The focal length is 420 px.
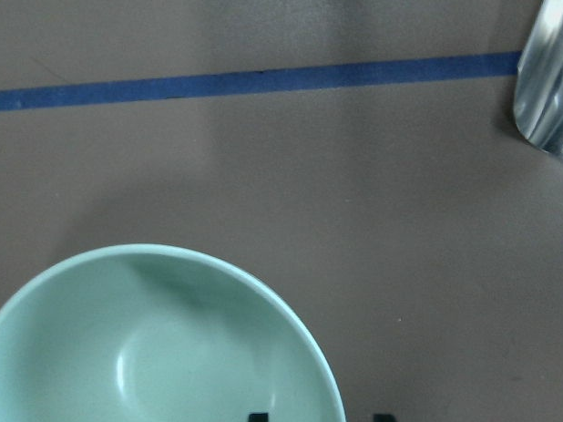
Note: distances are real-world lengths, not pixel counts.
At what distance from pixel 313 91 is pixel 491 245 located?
0.341 ft

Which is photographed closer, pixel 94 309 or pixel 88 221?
pixel 94 309

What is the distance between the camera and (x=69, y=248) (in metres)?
0.203

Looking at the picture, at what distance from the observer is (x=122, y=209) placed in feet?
0.655

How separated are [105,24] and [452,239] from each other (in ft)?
0.617

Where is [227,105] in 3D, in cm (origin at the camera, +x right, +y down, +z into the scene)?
(-2.5, -4.9, 19.4)

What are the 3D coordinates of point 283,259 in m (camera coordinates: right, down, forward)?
(0.001, 0.022, 0.193)

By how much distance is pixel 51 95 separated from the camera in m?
0.202

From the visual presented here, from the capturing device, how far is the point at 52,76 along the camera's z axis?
0.661ft

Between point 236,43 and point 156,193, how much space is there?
7.9 centimetres

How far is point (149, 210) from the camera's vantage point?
19.8 cm

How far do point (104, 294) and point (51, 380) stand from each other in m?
0.043

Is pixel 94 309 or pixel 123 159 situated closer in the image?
pixel 94 309

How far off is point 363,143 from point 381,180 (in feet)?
0.061

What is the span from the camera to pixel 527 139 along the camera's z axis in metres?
0.181

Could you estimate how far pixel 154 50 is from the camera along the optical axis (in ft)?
0.644

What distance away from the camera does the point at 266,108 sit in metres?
0.192

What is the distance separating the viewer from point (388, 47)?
0.186m

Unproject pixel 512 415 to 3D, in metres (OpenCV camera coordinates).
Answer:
(0.102, 0.090, 0.185)

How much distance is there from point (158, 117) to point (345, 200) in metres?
0.095
